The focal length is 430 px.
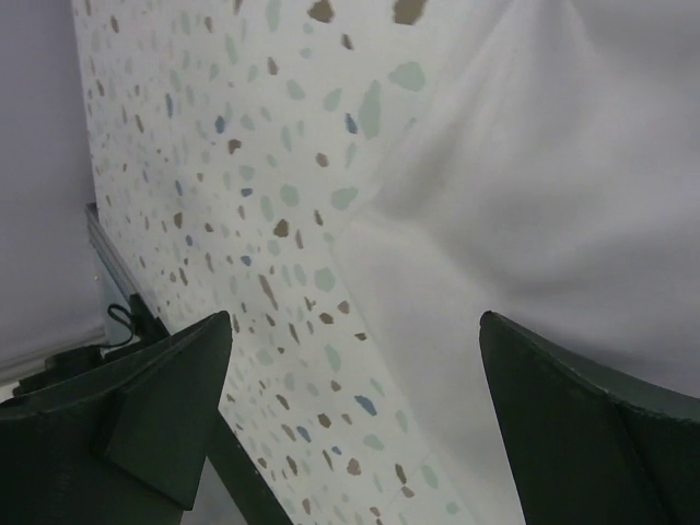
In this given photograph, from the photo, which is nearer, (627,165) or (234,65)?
(627,165)

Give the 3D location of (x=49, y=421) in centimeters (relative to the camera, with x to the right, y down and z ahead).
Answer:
(-4.5, 2.2, 6.1)

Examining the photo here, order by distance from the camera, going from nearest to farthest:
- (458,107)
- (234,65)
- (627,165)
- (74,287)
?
(627,165), (458,107), (234,65), (74,287)

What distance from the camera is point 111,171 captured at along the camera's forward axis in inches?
21.49

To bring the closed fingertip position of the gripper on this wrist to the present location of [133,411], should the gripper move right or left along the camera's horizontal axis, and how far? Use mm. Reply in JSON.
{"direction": "left", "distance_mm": 43}

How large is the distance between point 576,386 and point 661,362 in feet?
0.261

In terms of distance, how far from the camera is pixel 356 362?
0.274 metres

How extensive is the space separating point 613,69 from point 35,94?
2.134 ft

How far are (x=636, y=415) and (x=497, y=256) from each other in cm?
10.9

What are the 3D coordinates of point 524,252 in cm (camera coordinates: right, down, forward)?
(6.2, -0.6, 16.1)

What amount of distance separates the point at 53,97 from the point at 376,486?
1.980 ft

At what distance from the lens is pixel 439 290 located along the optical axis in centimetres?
20.1

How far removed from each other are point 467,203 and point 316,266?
12.5 cm

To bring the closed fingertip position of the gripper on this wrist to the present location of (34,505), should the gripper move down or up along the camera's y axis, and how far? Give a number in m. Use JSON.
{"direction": "down", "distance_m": 0.017}

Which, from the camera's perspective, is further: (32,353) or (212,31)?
(32,353)

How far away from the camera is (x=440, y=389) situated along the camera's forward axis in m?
0.217

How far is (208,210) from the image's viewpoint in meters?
0.368

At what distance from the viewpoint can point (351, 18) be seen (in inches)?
7.84

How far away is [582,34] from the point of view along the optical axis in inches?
5.30

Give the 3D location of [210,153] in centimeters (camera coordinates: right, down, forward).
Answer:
(-11.6, -9.1, 33.6)

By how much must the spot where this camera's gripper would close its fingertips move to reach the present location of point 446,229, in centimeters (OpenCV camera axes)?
(4.0, -3.5, 3.8)

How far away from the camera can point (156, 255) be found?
503 millimetres

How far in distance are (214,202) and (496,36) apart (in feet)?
0.866

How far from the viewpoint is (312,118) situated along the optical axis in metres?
0.238

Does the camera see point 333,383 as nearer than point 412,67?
No

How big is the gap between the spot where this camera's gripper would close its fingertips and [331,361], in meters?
0.152

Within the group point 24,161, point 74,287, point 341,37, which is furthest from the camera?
point 74,287
